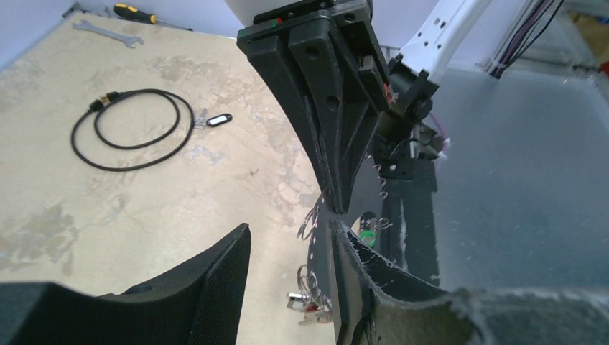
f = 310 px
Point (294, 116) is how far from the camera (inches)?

It's roughly 7.7 in from the lens.

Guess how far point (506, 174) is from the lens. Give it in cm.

About 54.3 cm from the camera.

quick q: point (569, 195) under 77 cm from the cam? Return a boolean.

true

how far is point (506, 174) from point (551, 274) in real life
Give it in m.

They're about 0.177 m apart.

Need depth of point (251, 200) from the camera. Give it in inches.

About 18.6 in from the camera.

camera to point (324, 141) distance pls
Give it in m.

About 0.196 m from the camera.

